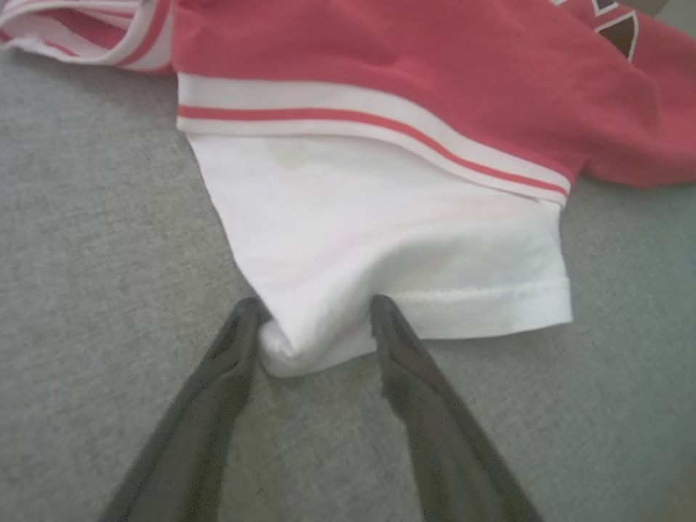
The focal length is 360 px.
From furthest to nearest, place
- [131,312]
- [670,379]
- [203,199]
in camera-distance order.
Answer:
1. [670,379]
2. [203,199]
3. [131,312]

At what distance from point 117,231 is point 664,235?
0.264 meters

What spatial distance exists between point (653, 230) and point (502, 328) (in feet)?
0.472

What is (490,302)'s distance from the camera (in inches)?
4.86

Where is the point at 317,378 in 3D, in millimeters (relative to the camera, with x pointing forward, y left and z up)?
(98, 9, -33)

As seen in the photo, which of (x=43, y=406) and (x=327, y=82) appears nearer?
(x=43, y=406)

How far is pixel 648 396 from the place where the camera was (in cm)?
15.1

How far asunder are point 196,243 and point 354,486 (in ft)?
0.263

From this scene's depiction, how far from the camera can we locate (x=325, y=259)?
107 millimetres

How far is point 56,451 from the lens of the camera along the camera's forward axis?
0.225 ft

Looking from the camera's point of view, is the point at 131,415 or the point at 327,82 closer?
the point at 131,415

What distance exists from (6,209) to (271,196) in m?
0.074

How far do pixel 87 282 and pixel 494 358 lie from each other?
0.127 m

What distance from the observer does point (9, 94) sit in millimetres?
102

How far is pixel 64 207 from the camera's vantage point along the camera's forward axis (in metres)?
0.092

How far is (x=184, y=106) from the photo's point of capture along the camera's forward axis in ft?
0.373

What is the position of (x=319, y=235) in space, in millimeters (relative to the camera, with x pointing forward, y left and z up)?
(114, 9, 8)

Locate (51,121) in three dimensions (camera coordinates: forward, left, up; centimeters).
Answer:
(10.3, 9.3, 4.5)

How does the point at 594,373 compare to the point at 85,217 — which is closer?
the point at 85,217

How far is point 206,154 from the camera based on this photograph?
116mm

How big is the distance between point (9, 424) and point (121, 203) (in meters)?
0.062

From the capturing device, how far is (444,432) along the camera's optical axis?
67 millimetres

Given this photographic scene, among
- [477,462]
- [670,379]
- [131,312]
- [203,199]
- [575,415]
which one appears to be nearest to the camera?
[477,462]
